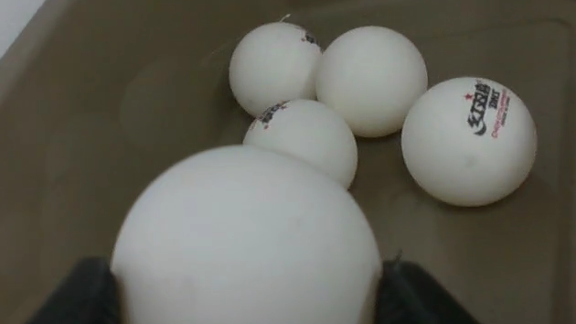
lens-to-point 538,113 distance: 29.8 cm
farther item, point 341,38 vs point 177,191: Point 341,38
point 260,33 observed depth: 33.2 cm
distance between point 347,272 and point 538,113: 20.0 cm
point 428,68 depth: 33.6 cm
